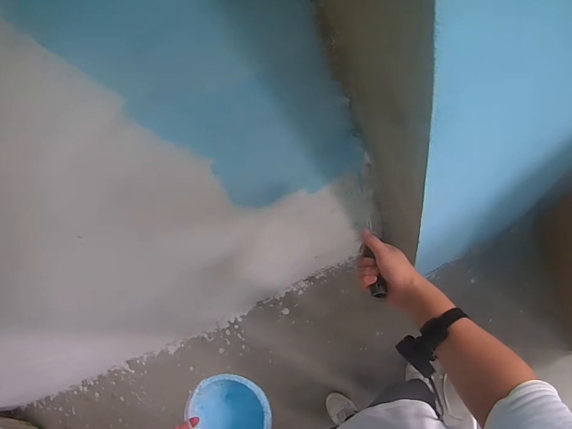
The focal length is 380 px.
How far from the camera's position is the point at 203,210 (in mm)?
697

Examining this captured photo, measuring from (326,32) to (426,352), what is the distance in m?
0.45

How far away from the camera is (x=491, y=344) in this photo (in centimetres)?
39.0

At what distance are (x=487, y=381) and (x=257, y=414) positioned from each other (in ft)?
1.51

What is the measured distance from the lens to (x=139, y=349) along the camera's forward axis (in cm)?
155.5

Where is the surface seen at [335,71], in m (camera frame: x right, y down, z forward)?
(0.068, -0.201, 0.508)

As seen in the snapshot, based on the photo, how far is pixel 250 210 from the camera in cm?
79.3

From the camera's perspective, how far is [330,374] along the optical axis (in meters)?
1.39

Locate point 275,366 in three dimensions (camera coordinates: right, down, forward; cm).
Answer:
(-4.8, 61.3, 146.7)

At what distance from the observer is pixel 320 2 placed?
386 millimetres

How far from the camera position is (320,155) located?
69.0 cm

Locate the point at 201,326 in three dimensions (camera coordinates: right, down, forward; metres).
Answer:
(-0.362, 0.477, 1.561)

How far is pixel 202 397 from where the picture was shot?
71.1 cm

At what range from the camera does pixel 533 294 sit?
1.17 m

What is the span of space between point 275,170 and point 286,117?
139 mm
